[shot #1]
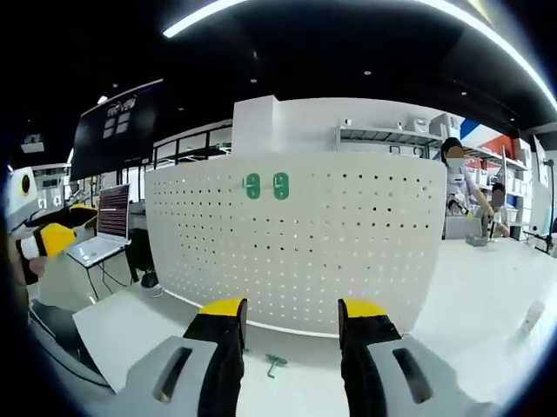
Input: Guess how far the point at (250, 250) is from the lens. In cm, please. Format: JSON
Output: {"value_cm": 33.9}
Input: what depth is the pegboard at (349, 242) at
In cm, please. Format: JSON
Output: {"value_cm": 29.1}
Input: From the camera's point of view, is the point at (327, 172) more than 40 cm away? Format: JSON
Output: {"value": false}
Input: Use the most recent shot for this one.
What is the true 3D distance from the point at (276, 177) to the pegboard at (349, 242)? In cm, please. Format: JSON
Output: {"value_cm": 16.3}
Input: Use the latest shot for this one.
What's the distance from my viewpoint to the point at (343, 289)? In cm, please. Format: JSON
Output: {"value_cm": 30.6}
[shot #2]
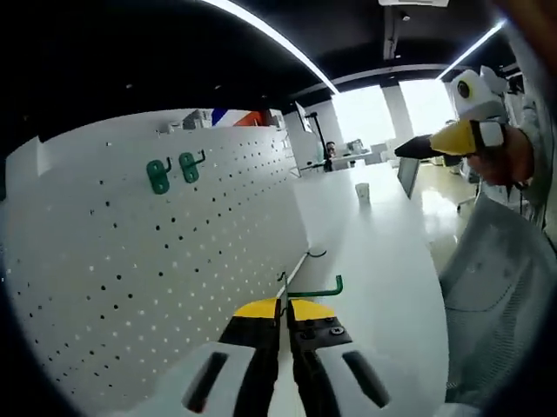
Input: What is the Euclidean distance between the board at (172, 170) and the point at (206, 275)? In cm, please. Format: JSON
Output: {"value_cm": 15.4}
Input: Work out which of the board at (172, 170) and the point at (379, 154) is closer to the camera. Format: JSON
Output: {"value": "board at (172, 170)"}
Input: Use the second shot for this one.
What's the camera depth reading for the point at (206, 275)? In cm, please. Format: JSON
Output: {"value_cm": 24.0}
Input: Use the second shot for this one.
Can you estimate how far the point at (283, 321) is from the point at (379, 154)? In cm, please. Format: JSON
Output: {"value_cm": 347.4}
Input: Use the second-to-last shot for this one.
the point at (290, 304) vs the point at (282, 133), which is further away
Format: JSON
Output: {"value": "point at (282, 133)"}
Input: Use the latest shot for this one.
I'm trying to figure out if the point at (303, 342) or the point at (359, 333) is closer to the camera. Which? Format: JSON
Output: {"value": "point at (303, 342)"}
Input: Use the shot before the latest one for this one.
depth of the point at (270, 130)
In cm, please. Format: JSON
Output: {"value_cm": 260.8}
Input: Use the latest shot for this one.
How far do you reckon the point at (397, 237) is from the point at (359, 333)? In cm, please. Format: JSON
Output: {"value_cm": 33.1}
